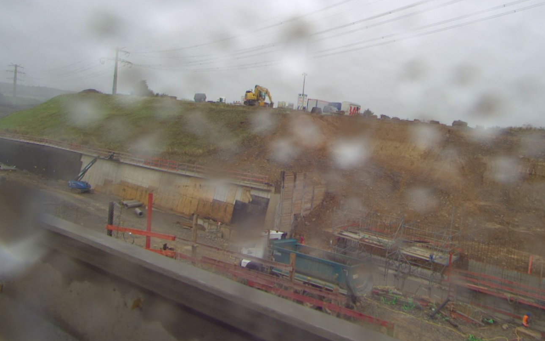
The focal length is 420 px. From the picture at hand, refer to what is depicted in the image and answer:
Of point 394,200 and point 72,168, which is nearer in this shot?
point 394,200

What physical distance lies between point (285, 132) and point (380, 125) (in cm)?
1567

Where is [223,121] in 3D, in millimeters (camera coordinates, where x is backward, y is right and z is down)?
(-68905, -7874, -7671)

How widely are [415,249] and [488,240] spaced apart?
1330cm

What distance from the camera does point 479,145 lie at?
54.6m

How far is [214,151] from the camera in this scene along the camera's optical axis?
59673 millimetres

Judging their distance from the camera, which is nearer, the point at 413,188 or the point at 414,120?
the point at 413,188

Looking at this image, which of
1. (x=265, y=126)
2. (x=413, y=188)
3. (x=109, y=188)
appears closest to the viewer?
(x=413, y=188)

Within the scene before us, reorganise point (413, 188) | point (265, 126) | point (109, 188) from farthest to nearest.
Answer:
point (109, 188), point (265, 126), point (413, 188)

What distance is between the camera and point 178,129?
72.6 metres

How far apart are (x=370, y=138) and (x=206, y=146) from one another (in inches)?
955

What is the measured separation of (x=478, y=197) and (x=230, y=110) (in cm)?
4216

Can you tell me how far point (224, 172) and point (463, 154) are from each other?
1217 inches

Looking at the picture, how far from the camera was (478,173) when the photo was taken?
51.3 m

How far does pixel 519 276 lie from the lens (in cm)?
3127

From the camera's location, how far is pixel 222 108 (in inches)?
2952

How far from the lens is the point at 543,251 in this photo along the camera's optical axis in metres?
38.1

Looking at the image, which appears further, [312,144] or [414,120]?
[414,120]

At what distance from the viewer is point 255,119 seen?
65.2 metres

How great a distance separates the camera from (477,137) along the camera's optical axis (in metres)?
56.1

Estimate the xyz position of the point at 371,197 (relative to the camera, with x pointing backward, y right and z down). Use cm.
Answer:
(-5223, 1250, 324)

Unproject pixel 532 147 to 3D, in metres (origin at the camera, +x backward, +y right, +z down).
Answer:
(-52.56, 34.30, -2.84)

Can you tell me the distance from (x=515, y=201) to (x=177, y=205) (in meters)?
41.2
